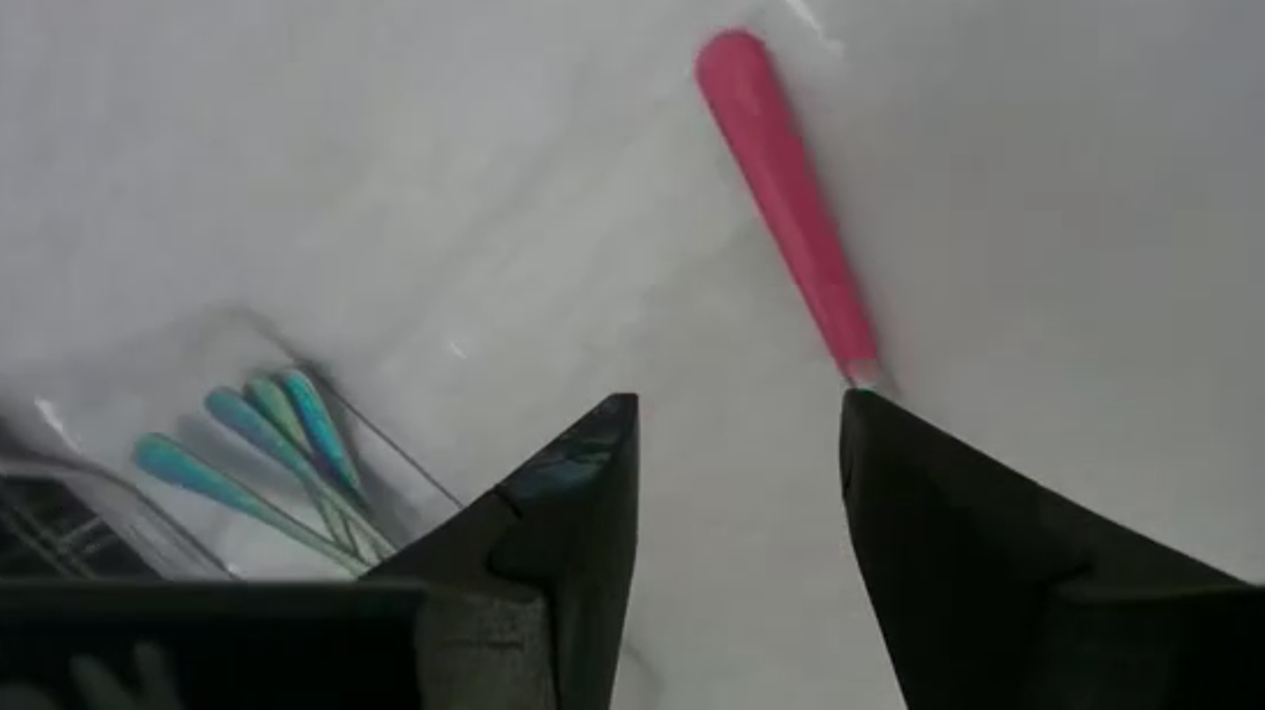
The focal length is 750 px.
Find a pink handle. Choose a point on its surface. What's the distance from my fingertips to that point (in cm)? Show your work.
Where the fingertips would meet: at (730, 432), depth ≈ 11.0 cm
Pink handle: at (734, 65), depth ≈ 18.6 cm
Ahead = object depth - fingertip depth = 18.6 - 11.0 = 7.6 cm
Right of the fingertips ≈ 0.8 cm
Down from the fingertips ≈ -7.7 cm
Straight-line distance = sqrt(ahead^2 + right^2 + down^2) = sqrt(7.6^2 + 0.8^2 + (-7.7)^2) = 10.8 cm
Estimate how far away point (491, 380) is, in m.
0.247
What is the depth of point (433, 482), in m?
0.269
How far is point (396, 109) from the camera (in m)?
0.223
